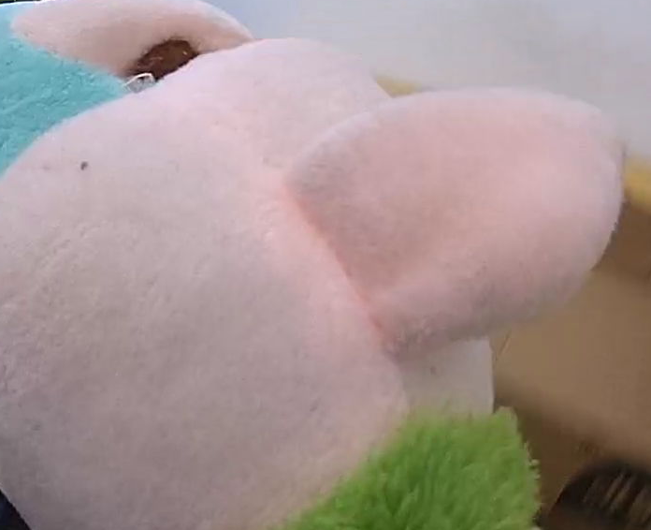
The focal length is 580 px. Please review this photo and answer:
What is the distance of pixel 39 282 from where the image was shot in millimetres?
64

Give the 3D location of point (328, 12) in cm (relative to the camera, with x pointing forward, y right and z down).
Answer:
(110.5, 2.3, -51.4)

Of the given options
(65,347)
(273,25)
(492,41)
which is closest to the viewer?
(65,347)

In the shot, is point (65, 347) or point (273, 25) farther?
point (273, 25)

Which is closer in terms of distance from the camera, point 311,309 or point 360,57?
point 311,309

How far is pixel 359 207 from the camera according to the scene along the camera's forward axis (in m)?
0.072

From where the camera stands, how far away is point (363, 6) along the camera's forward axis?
3.499 ft

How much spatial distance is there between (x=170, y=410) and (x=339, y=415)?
20mm

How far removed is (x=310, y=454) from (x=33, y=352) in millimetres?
37

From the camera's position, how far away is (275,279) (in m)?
0.068

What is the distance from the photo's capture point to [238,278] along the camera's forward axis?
6.7 centimetres

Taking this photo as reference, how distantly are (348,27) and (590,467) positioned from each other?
1029 millimetres

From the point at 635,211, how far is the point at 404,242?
0.540 metres

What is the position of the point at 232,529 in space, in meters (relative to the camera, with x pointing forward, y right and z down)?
(0.066, -0.011, 0.033)

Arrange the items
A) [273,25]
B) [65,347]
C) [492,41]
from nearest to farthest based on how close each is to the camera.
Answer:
[65,347]
[492,41]
[273,25]

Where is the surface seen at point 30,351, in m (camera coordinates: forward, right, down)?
(0.064, -0.036, 0.011)

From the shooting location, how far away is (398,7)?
3.395ft

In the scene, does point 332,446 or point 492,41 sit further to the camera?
point 492,41

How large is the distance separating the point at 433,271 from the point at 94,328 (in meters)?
0.042

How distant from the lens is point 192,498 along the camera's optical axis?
65 mm

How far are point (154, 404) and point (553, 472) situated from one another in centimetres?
26.1

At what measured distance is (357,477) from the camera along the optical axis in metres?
0.069

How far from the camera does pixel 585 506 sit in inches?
10.40
